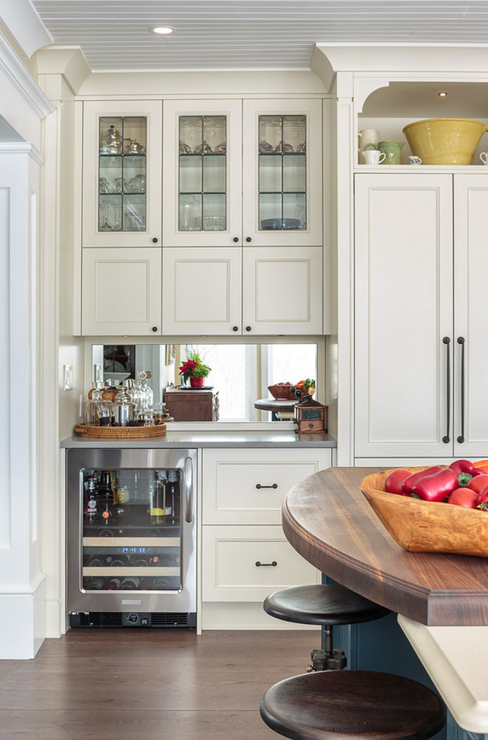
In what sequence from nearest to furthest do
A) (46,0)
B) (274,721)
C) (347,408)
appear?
(274,721), (46,0), (347,408)

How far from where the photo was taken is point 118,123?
376 cm

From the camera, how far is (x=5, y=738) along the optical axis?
7.95 feet

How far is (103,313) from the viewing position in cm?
376

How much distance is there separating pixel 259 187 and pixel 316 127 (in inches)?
16.9

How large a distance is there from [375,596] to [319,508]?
1.80ft

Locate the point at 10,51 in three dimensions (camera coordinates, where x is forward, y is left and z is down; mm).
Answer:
(2699, 891, -1216)

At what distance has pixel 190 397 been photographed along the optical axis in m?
3.95

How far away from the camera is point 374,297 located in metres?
3.41

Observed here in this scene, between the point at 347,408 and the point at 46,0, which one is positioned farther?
the point at 347,408

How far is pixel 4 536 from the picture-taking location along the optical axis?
3201 millimetres

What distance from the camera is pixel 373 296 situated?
11.2ft

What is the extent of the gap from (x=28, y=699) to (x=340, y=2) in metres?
3.05

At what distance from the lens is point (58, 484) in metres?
3.42

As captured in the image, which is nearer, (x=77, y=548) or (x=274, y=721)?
(x=274, y=721)

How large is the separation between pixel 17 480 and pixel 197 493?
840mm

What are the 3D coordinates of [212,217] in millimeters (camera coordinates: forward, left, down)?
(3756, 167, -808)

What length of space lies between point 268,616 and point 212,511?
1.92ft

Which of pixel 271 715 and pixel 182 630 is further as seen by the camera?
pixel 182 630

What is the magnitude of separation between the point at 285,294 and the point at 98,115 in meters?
1.37

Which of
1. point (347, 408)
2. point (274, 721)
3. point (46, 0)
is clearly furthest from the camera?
point (347, 408)

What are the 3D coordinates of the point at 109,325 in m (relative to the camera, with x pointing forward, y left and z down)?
(3.75, 0.71, -0.23)

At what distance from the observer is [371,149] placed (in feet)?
11.6
